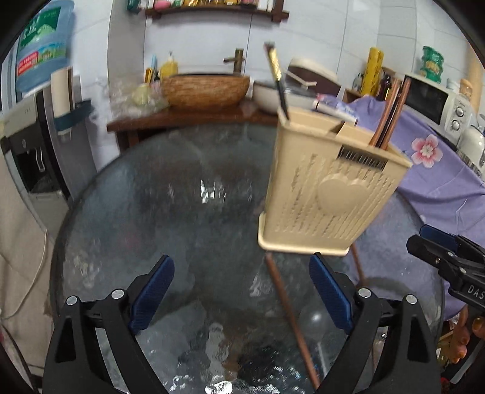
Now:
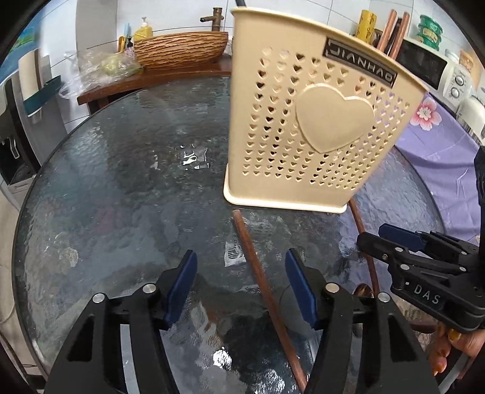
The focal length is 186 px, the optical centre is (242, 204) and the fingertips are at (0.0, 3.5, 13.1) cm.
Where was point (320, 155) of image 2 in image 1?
[330, 217]
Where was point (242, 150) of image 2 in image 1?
[277, 216]
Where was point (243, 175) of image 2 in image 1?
[275, 231]
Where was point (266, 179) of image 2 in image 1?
[291, 234]
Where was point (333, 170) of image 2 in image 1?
[338, 226]
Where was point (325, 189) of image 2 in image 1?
[332, 239]
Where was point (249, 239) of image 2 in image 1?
[277, 274]
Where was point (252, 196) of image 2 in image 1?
[280, 244]
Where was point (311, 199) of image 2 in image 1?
[321, 246]
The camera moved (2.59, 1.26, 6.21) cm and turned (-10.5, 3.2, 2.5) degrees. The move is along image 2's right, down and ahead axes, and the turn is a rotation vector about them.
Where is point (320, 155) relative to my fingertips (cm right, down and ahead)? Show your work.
Match in image 1: (330, 217)
Lens distortion: too large to triangulate
Depth: about 12.5 cm
Right of the camera: about 5.8 cm
Down from the camera: about -3.6 cm
Offset = (right, down, depth) - fingertips = (5.8, -3.6, 12.5) - (0.0, 3.5, 13.1) = (5.8, -7.1, -0.6) cm
Between the fingers? no
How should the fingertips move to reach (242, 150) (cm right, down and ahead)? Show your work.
Match in image 1: (277, 216)
Lens distortion: too large to triangulate
Depth: about 12.8 cm
Right of the camera = (x - centre x) * depth / focal length = (242 - 242) * 12.8 / 186 = 0.0 cm
Down from the camera = (y - centre y) * depth / focal length = (150 - 204) * 12.8 / 186 = -3.7 cm
Offset = (right, down, depth) - fingertips = (0.0, -3.7, 12.8) - (0.0, 3.5, 13.1) = (0.0, -7.2, -0.3) cm
Between the fingers? no
